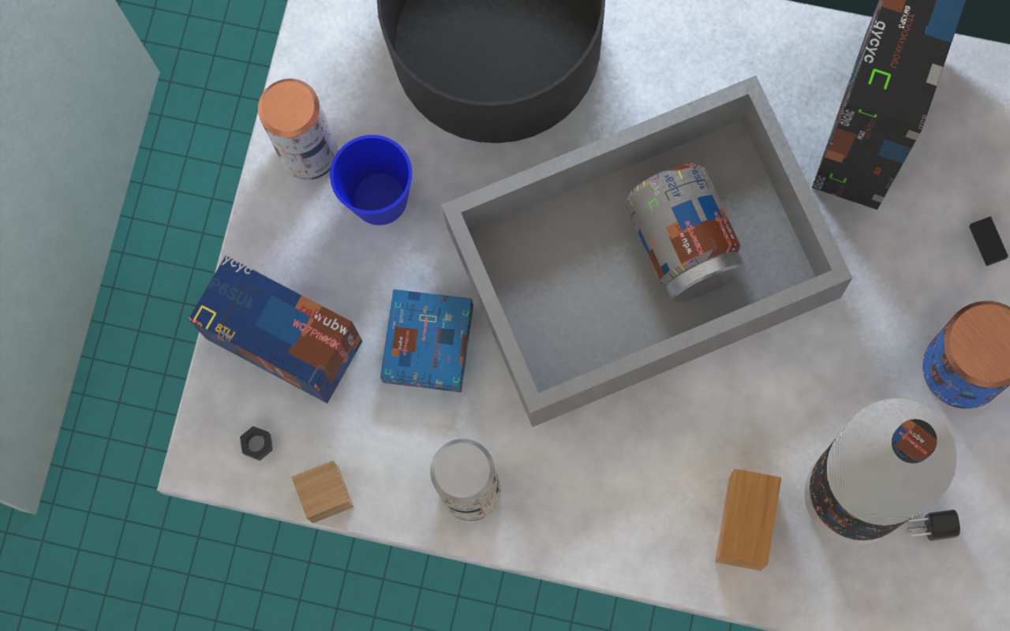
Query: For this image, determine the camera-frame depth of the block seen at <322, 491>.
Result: It's 1.65 metres away.
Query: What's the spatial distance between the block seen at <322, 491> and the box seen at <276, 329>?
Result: Best guess: 0.15 metres.
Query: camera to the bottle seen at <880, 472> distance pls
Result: Close to 1.41 metres.
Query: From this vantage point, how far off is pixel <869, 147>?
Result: About 1.58 metres from the camera.
